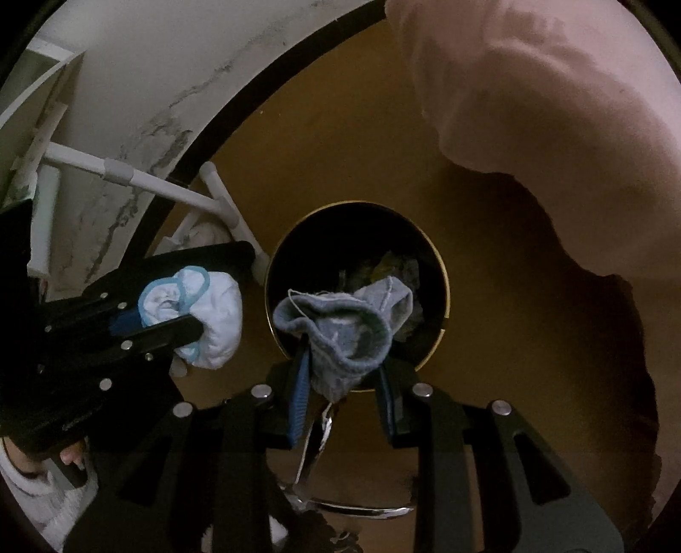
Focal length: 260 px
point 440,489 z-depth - 4.5 cm.
